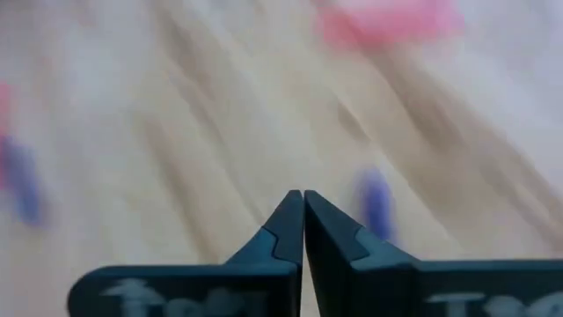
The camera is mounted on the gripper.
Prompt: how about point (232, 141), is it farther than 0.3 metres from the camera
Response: no

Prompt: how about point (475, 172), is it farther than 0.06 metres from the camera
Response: yes

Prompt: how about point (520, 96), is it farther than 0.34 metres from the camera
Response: no

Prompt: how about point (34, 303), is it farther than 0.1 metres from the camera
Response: yes

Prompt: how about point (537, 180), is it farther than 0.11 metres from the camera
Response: yes

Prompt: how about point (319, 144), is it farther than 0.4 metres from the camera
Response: no

